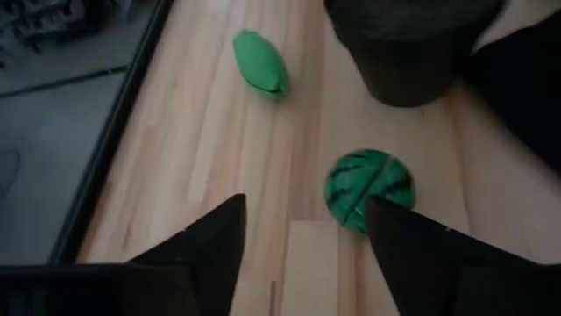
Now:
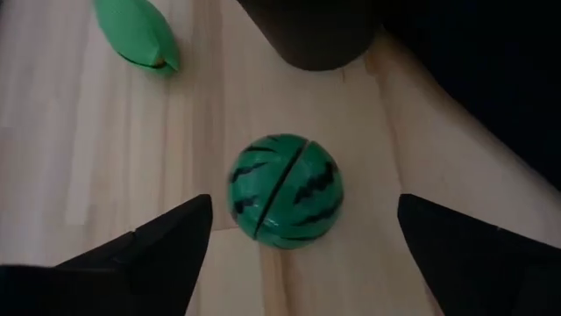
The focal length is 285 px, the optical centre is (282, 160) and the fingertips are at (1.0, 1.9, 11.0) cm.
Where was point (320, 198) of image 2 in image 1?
[401, 197]
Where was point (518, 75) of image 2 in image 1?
out of view
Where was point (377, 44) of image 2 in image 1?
[453, 90]
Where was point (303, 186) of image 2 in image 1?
[388, 186]
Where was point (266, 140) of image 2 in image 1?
[361, 150]
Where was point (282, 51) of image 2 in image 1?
[373, 89]
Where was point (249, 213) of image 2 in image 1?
[341, 203]
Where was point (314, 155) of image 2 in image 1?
[396, 166]
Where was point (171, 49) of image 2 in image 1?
[284, 78]
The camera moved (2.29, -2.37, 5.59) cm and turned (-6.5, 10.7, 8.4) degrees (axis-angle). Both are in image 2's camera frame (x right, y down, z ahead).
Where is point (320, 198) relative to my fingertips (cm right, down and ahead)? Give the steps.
Match in image 1: (401, 197)
Lens distortion: small
With the camera's turn undone = (401, 197) rotated by (6.5, -10.7, -8.4) degrees = (344, 150)
Parallax in y = 150 - 198 = -48 px
Pixels from centre = 150 - 160 = -10 px
Depth = (focal length * move down - pixels from centre * move ahead) / parallax = (285 * (-2.37) - (-10) * 5.59) / (-48) = (-675.45 - (-55.9)) / (-48) = -619.55 / (-48) = 12.9 cm
Right of the camera = (x - centre x) * depth / focal length = (320 - 282) * 12.9 / 285 = 1.7 cm
Down from the camera = (y - centre y) * depth / focal length = (198 - 160) * 12.9 / 285 = 1.7 cm
Offset = (right, down, depth) - fingertips = (1.7, 1.7, 12.9) - (1.0, 1.9, 11.0) = (0.7, -0.2, 1.9) cm
Between the fingers? no
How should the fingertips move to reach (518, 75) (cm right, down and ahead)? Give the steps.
Match in image 1: out of view, so can't triangulate
Estimated depth: about 16.9 cm
Right of the camera: about 14.2 cm
Down from the camera: about -5.1 cm
Offset = (right, down, depth) - fingertips = (14.2, -5.1, 16.9) - (1.0, 1.9, 11.0) = (13.2, -7.0, 5.9) cm
Between the fingers? no
